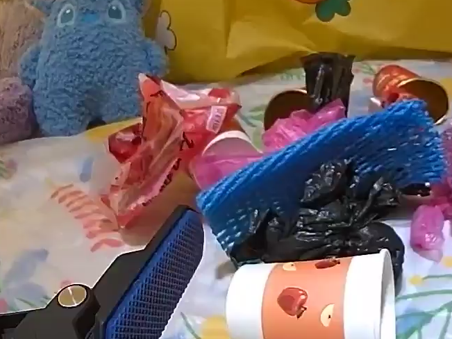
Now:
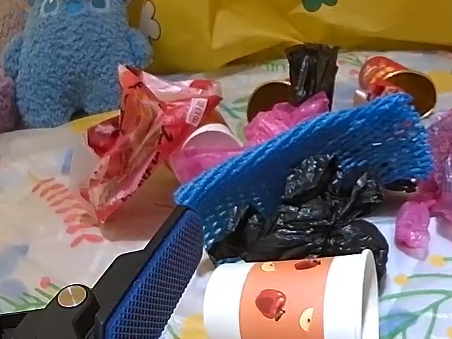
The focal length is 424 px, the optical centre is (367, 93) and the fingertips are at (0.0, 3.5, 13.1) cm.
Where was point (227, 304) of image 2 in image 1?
[249, 303]
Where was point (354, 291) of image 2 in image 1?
[373, 289]
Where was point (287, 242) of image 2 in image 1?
[306, 244]
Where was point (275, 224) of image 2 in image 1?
[294, 227]
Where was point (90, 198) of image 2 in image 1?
[110, 203]
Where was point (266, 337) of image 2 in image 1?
[288, 335]
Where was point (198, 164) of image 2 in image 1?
[218, 170]
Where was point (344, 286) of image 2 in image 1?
[363, 285]
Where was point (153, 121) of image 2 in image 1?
[173, 129]
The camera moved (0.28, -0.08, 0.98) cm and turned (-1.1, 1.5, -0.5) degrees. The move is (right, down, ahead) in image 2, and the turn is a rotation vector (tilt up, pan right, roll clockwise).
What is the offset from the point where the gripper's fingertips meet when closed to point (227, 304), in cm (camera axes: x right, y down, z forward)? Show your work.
In image 1: (249, 303)
Lens distortion: too large to triangulate
Depth by eye: about 17.5 cm
Right of the camera: about -6.7 cm
Down from the camera: about 10.0 cm
From the fingertips = (right, down, depth) - fingertips = (-6.7, 10.0, 17.5) - (0.0, 3.5, 13.1) = (-6.7, 6.5, 4.4) cm
Between the fingers? no
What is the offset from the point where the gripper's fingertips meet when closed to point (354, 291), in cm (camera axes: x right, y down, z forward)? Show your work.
In image 1: (373, 289)
Lens distortion: significant, but it mostly cancels in the depth
With the camera's turn undone = (373, 289) rotated by (1.1, -1.5, 0.5) degrees = (360, 279)
Shift in y = 279 - 291 = -12 px
Pixels from centre = 279 - 93 = 186 px
Depth = (focal length * move down - pixels from centre * move ahead) / shift = (424 * (-0.08) - 186 * 0.98) / (-12) = (-33.92 - 182.28) / (-12) = -216.2 / (-12) = 18.0 cm
Right of the camera: about -0.6 cm
Down from the camera: about 9.1 cm
From the fingertips = (right, down, depth) - fingertips = (-0.6, 9.1, 18.0) - (0.0, 3.5, 13.1) = (-0.6, 5.6, 4.9) cm
Between the fingers? no
